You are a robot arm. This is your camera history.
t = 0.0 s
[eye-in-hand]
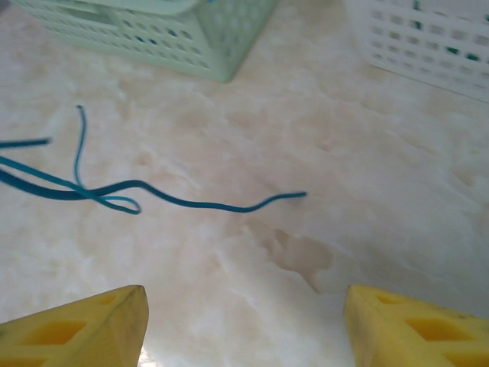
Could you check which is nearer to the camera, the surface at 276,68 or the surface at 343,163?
The surface at 343,163

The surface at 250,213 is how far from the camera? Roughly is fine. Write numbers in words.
Twenty-one centimetres

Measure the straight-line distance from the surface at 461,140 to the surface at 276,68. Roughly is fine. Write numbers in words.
Fourteen centimetres

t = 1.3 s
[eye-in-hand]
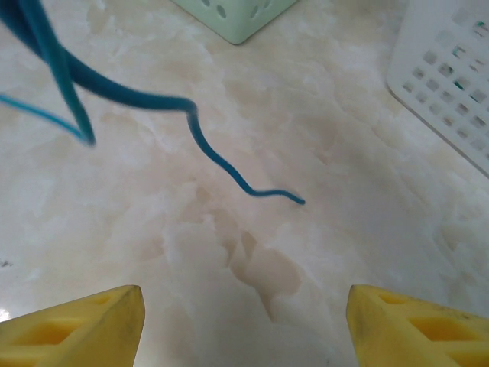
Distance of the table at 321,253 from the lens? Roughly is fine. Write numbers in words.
Sixteen centimetres

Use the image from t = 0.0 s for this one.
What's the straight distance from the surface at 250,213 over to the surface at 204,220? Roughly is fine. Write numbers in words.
Three centimetres

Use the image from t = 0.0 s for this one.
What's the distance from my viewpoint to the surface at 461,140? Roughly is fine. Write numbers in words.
Nineteen centimetres

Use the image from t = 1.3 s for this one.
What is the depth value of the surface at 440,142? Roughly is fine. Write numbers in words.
Twenty centimetres

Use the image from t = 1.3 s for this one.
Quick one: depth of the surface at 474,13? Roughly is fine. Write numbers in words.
Twelve centimetres

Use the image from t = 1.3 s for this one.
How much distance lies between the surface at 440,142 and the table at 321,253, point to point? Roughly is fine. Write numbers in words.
Twelve centimetres

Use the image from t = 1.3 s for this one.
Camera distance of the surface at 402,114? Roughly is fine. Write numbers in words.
Twenty centimetres

